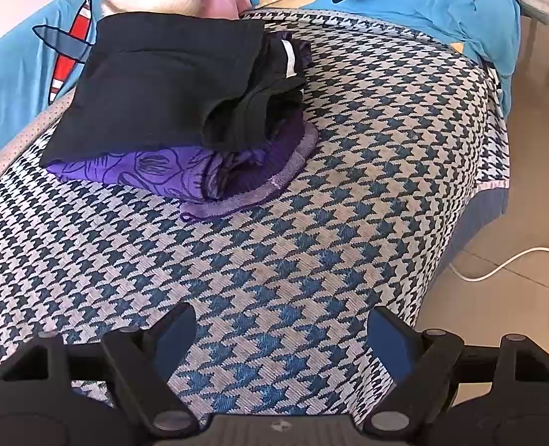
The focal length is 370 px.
From the lens, point (211, 307) is about 0.252 m away.
From the lens, point (130, 116) is about 0.299 m away.
From the lens, point (398, 224) is about 0.284 m away.
From the lens, point (162, 51) is about 0.347 m away.
From the lens, point (476, 34) is about 0.361 m away.
From the lens, point (54, 22) is about 0.482 m away.
The picture puts point (510, 227) at a depth of 0.646 m.
The straight-line distance between point (162, 51) and point (476, 34) is 0.368 m.
